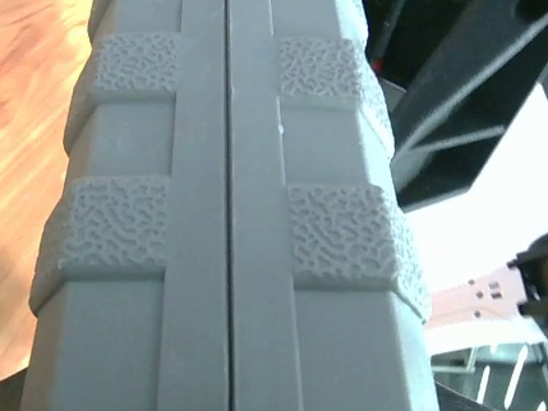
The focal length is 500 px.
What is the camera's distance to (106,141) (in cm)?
8.4

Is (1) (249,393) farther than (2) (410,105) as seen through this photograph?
No

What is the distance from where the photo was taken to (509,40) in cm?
13.4

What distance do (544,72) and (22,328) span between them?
0.239 meters

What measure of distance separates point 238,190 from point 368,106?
3.1cm

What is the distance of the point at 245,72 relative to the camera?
0.093 m

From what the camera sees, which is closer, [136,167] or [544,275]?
[136,167]

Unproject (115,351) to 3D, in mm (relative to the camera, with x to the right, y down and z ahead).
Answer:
(-20, 19, 62)

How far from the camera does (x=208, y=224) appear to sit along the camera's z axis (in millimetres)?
75

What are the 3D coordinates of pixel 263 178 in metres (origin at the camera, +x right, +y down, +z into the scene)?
(-0.002, -0.004, 0.081)

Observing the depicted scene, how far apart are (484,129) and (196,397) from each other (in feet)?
0.451

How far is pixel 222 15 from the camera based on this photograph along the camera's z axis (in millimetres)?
102

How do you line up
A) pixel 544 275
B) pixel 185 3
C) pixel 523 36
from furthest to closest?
pixel 544 275 → pixel 523 36 → pixel 185 3

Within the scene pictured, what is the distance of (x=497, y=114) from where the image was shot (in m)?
0.166

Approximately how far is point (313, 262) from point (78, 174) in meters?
0.042

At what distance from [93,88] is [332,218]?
0.049 meters

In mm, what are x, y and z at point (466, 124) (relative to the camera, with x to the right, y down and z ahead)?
(59, -25, 160)

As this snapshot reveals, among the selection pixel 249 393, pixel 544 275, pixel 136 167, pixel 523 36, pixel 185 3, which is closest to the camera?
pixel 249 393

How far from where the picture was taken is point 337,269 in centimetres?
7.2

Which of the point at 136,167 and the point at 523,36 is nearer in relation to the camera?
the point at 136,167

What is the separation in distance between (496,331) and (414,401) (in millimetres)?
439

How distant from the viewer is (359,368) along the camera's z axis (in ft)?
0.208

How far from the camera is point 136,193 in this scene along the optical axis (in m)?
0.077
